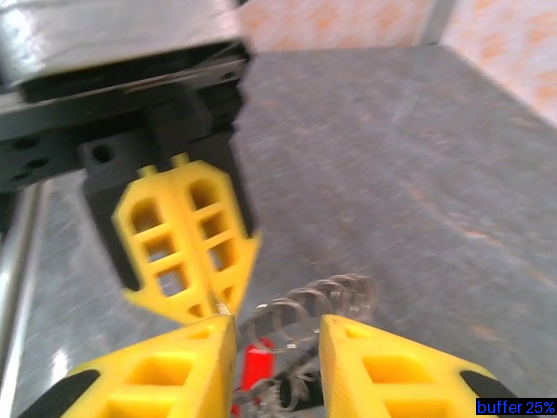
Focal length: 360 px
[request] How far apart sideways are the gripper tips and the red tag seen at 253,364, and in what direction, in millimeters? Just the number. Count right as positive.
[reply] -19
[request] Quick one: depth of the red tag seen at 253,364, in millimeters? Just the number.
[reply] 268
